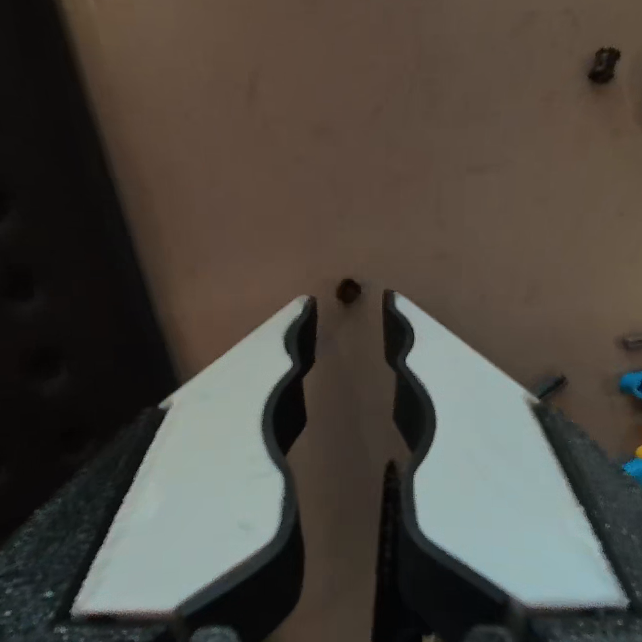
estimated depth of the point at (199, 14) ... 6.6 inches
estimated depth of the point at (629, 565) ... 2.5 inches
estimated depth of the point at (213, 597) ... 2.5 inches
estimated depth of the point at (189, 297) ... 6.7 inches
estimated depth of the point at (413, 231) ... 6.7 inches
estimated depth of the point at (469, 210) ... 6.7 inches
